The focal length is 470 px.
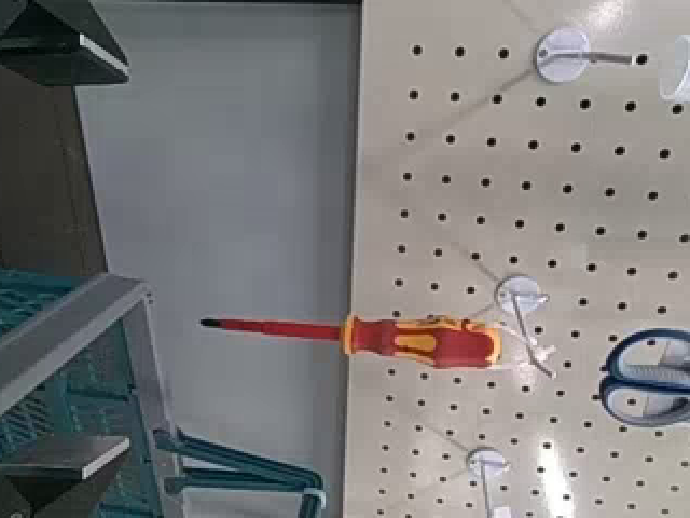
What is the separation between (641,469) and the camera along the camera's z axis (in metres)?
0.402

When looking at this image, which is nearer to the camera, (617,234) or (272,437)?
(617,234)

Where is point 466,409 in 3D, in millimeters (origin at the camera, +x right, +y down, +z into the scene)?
(109, 134, 412)

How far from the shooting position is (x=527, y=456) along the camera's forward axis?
0.419 meters

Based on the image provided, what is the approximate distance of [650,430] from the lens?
1.266 ft

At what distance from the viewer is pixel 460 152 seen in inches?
13.22

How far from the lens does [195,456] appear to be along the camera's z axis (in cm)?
33.3

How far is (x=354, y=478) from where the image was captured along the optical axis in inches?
18.37

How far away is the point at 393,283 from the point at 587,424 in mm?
210

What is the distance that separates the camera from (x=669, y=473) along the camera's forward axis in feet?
1.306

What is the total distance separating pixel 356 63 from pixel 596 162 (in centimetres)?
18.9

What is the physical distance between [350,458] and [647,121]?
38.2cm

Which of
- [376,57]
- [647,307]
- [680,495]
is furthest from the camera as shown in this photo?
[680,495]

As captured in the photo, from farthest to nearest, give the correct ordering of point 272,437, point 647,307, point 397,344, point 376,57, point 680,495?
point 272,437 → point 680,495 → point 647,307 → point 376,57 → point 397,344

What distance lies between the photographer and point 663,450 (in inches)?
15.37

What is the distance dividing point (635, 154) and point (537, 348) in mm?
163

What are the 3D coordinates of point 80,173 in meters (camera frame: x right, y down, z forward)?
(-0.242, -0.078, 0.435)

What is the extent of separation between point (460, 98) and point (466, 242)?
106 mm

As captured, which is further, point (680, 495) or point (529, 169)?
point (680, 495)

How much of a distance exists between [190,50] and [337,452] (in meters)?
0.417

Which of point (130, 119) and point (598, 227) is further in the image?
point (130, 119)

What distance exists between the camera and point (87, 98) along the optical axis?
0.414 metres

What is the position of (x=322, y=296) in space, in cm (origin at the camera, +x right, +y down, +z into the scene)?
(-2.1, 3.6, 44.0)
